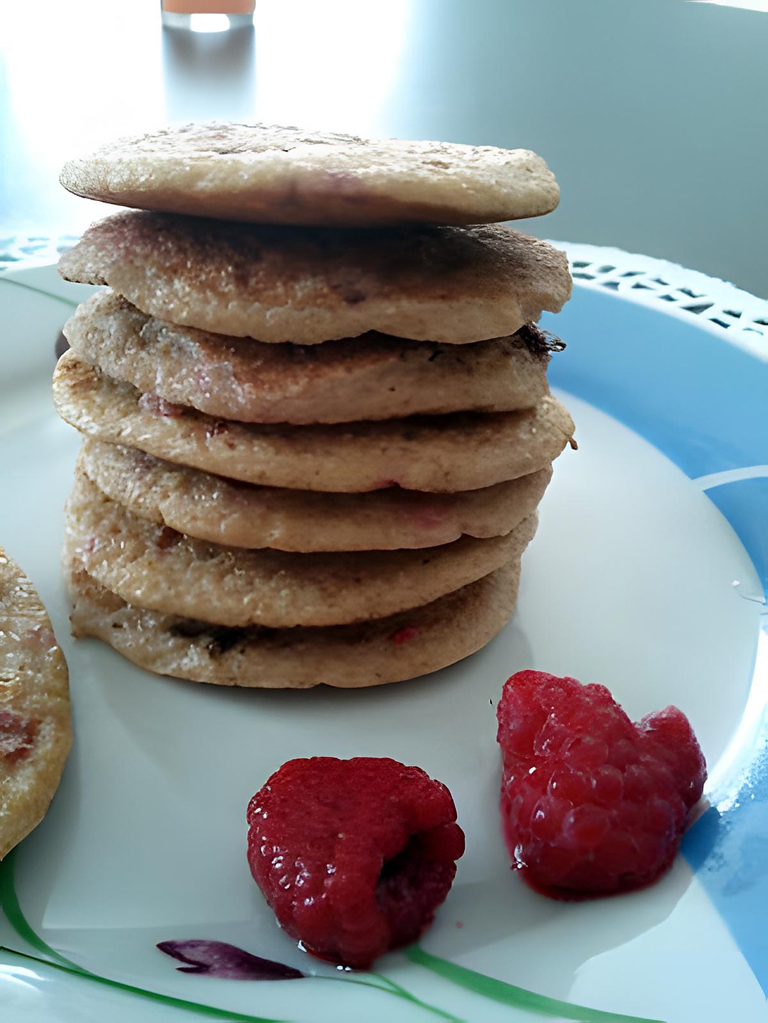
need distance the raspberry at x=591, y=786 to the stack of pancake at x=308, y=403
Use a full sentence.
The Euclidean distance from the raspberry at x=591, y=786 to the stack of pancake at x=308, y=403 measures 2.2 inches.
Is the stack of pancake at x=308, y=403 more distant from the camera than 10 inches?
nope
Give me the range from the camera to the round pancake at x=319, y=446. Use a full sentence.
The camera sees the round pancake at x=319, y=446 at a depth of 7.3 inches.
Work out how far the raspberry at x=591, y=786 is from the camera's viewpoint. Use a full sentence.
The image puts the raspberry at x=591, y=786 at a depth of 6.7 inches.
At what distance from the camera does point x=237, y=438 appear? Use a full sentence.
The z-distance from the camera to point x=237, y=438 is 7.4 inches.
distance camera point x=40, y=730
Use a full sentence.
The camera sees point x=40, y=730 at a depth of 7.2 inches.
quick q: point x=434, y=301 under 9 inches from the cam?
yep
